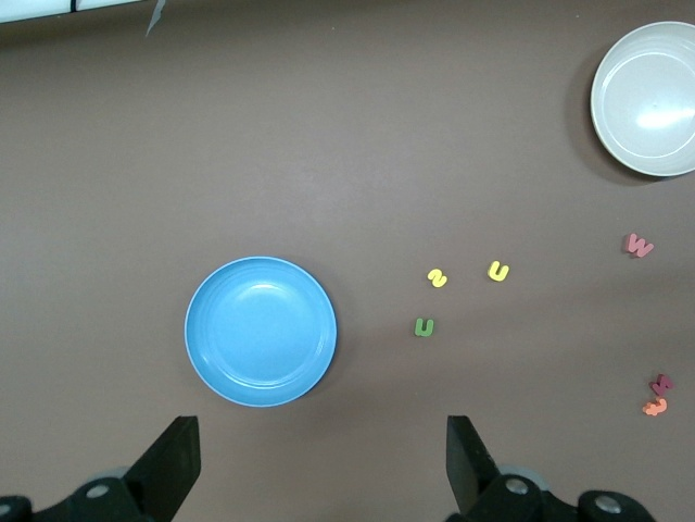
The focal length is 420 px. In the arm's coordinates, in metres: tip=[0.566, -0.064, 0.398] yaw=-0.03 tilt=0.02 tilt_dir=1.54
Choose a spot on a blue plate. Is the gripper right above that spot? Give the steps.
Blue plate: pixel (262, 331)
Going straight down, the gripper lands at: (343, 292)
Error right in the picture: about -0.111 m
Error up in the picture: about -0.049 m
Picture right, in the arm's axes = (cos(yaw), sin(yaw)) = (cos(-0.03), sin(-0.03)) = (1.000, -0.030)
Picture up, in the arm's axes = (-sin(yaw), cos(yaw)) = (0.030, 1.000)
Move = error right * picture right + error up * picture up = -0.111 * (1.000, -0.030) + (-0.049) * (0.030, 1.000) = (-0.112, -0.046) m
Goal = tip + move = (0.566, -0.064) + (-0.112, -0.046) = (0.454, -0.110) m
Distance to move = sqrt((-0.112)^2 + (-0.046)^2) = 0.121 m
Lined up (within 0.02 m)? 0.121 >= 0.02, so no
